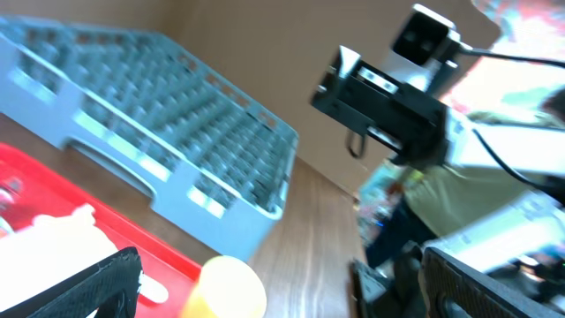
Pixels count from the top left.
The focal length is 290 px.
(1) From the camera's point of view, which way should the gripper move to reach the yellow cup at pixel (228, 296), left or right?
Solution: Left
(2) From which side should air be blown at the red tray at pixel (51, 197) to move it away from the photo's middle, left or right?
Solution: Right
